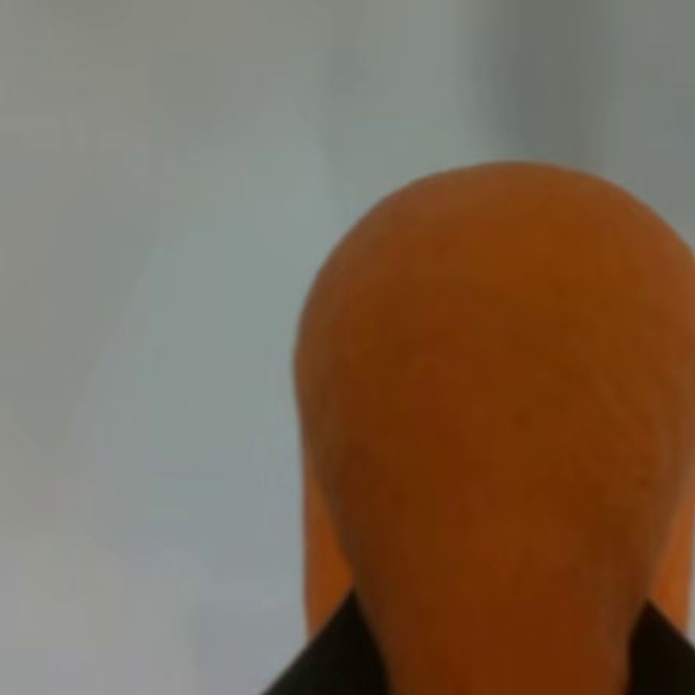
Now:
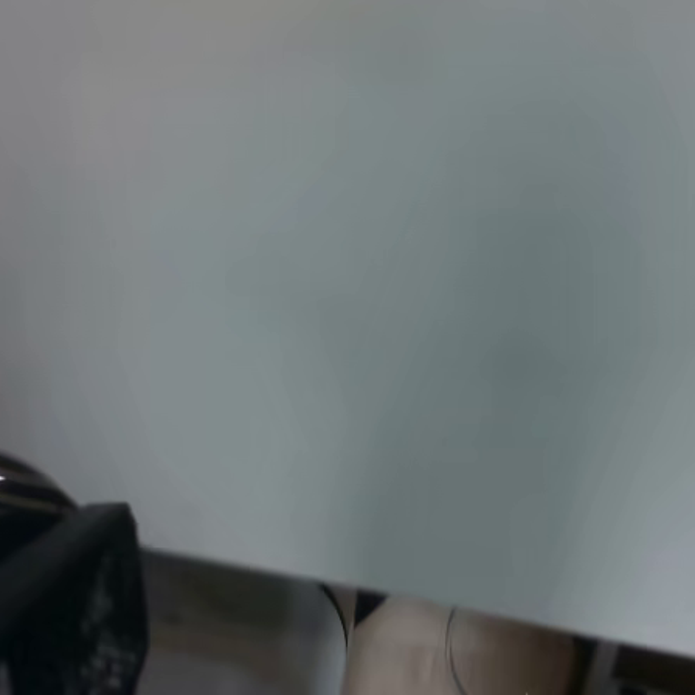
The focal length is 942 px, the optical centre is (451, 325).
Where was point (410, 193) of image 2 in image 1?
out of view
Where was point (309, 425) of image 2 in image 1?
out of view
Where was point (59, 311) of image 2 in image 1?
out of view
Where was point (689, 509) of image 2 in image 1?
out of view
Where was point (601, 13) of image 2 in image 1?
out of view
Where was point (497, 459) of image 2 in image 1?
out of view
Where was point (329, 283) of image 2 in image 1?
out of view
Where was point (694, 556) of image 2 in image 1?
out of view
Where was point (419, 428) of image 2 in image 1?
out of view
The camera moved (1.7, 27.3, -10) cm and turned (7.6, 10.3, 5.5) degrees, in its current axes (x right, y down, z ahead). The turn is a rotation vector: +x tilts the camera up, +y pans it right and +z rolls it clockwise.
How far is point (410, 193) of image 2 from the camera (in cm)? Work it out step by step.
In image 1: out of view, so can't triangulate
Depth ≈ 34.7 cm
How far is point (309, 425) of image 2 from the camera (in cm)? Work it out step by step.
In image 1: out of view, so can't triangulate
Depth ≈ 35.1 cm
